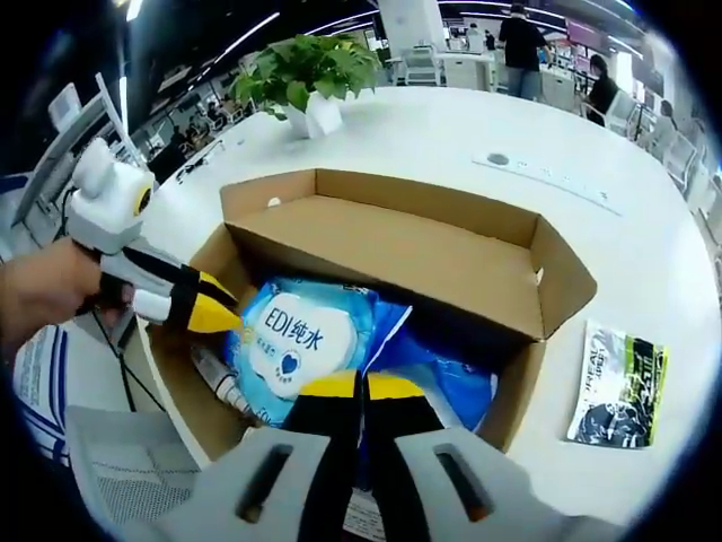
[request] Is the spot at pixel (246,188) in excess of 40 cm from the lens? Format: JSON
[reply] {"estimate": false}
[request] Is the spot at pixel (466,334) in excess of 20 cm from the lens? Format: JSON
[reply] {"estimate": false}
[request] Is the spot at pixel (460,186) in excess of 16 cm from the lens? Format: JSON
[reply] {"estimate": true}
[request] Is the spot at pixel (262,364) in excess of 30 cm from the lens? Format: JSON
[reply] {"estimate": false}
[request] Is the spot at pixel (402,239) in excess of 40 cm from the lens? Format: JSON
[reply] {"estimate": false}
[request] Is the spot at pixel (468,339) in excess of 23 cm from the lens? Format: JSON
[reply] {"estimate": false}
